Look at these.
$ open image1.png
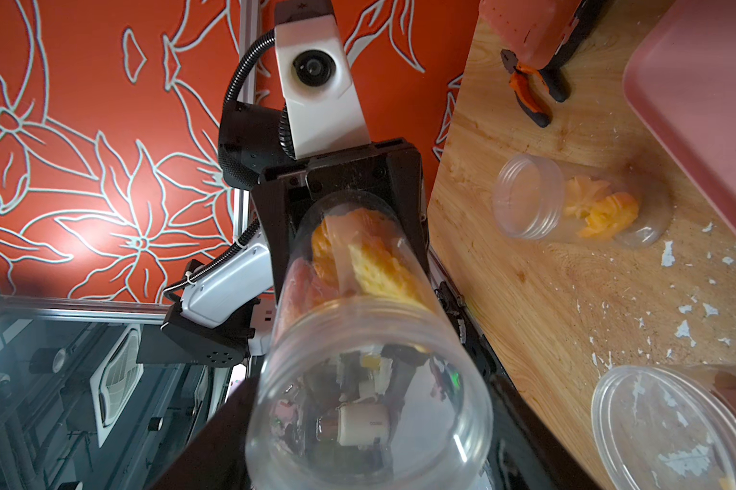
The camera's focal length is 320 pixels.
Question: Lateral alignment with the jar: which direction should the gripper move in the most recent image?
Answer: Right

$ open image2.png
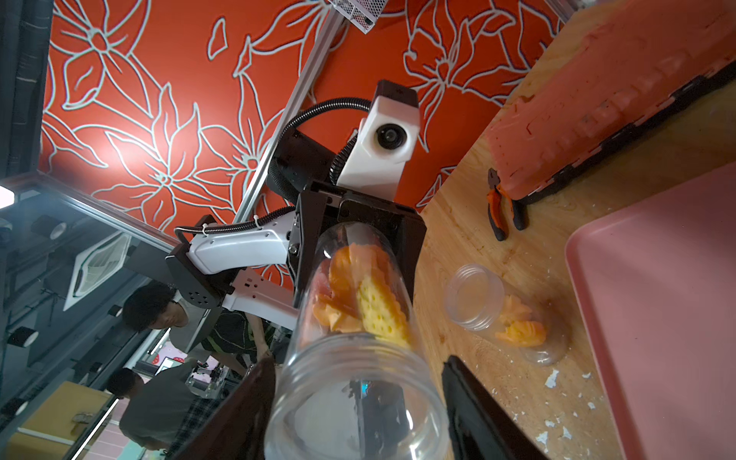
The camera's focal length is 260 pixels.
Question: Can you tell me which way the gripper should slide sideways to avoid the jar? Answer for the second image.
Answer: Left

